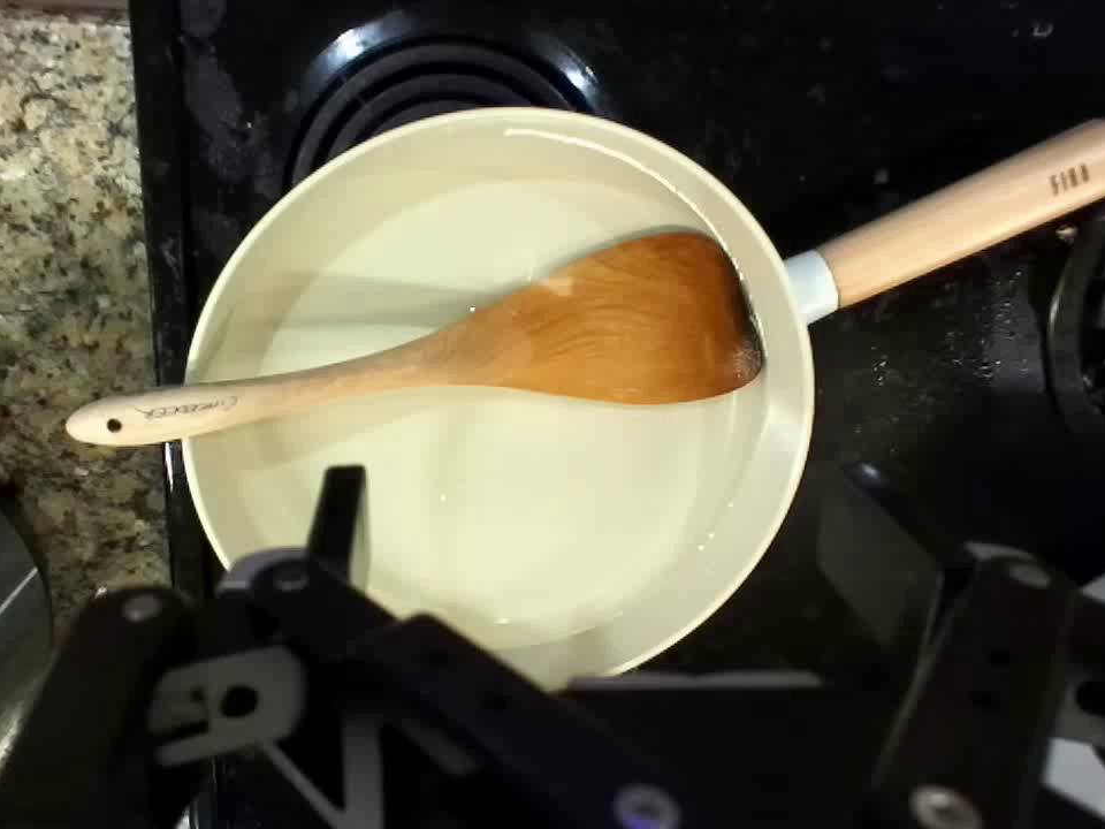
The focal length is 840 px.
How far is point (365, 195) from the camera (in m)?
0.372
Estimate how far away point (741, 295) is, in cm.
40.9
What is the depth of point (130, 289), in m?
0.470
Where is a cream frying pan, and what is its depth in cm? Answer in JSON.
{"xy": [573, 516], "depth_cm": 45.2}
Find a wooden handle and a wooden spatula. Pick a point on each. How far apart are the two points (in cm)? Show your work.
Wooden handle: pixel (1075, 168), depth ~ 37.9 cm
Wooden spatula: pixel (630, 329), depth ~ 40.3 cm
Difference in the image plane ~ 20.6 cm
Depth difference = 40.3 - 37.9 = 2.4 cm
Total distance = sqrt(difference in the image plane**2 + depth difference**2) = sqrt(20.6**2 + 2.4**2) = 20.7 cm
